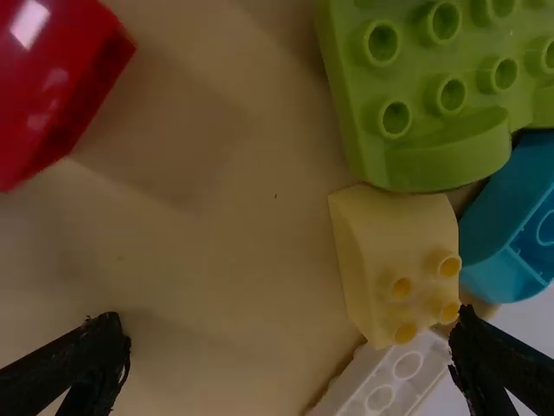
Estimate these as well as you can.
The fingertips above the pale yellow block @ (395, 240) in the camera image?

No

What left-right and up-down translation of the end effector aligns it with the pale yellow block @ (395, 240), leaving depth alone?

Right 31 millimeters, then up 23 millimeters

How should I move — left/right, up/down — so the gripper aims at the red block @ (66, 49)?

Left 32 millimeters, then up 72 millimeters

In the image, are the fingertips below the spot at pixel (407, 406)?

No

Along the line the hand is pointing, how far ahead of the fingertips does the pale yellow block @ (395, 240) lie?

12 millimeters

